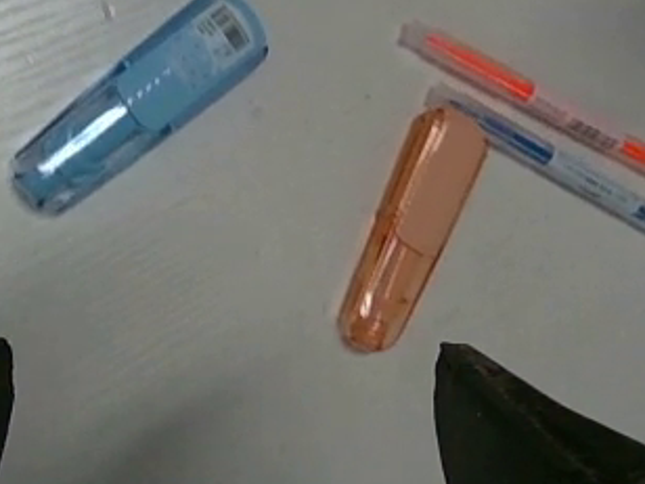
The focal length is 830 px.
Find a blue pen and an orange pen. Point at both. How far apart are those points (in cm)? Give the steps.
Blue pen: pixel (503, 133), depth ≈ 29.3 cm
Orange pen: pixel (442, 154), depth ≈ 27.5 cm
Offset across the image ≈ 2.8 cm
Depth offset = 29.3 - 27.5 = 1.8 cm
Total distance = sqrt(offset across the image^2 + depth offset^2) = sqrt(2.8^2 + 1.8^2) = 3.3 cm
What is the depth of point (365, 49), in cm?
27.4
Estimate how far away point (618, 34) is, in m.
0.319
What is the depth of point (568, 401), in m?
0.319
